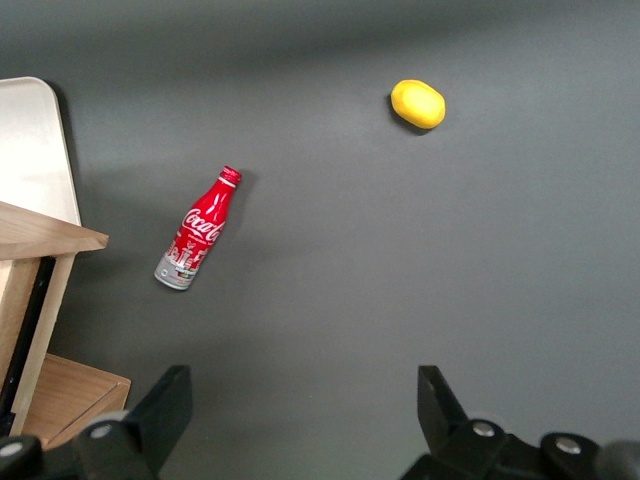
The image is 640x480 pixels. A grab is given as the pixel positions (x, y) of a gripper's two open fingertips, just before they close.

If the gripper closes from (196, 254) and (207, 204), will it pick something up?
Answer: No

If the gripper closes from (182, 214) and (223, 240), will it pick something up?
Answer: Yes

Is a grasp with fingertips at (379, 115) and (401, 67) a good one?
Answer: No

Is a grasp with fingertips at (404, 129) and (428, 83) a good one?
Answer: Yes

